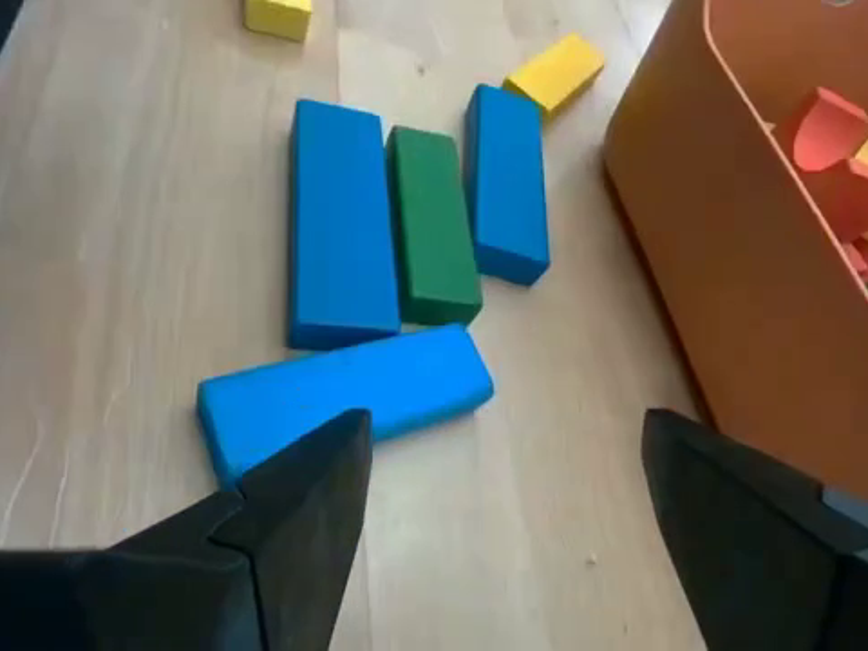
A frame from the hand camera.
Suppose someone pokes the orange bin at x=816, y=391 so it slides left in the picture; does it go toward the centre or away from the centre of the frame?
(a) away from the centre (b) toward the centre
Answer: b
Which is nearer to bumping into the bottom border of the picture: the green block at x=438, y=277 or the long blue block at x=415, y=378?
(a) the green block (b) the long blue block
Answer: b
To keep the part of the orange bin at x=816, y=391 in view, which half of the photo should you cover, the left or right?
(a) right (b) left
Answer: b
